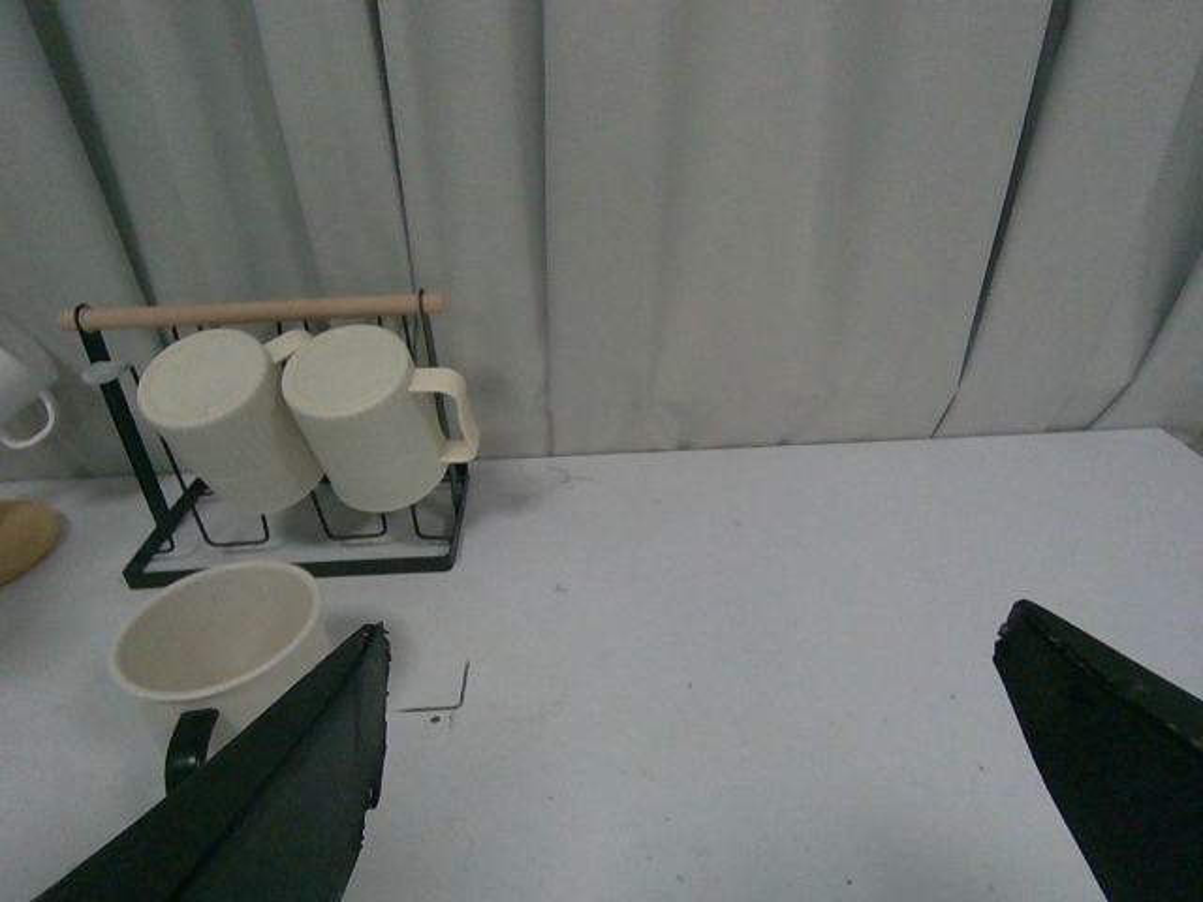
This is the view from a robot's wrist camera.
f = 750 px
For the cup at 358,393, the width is 4 in.
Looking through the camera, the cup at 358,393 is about 17 in away.
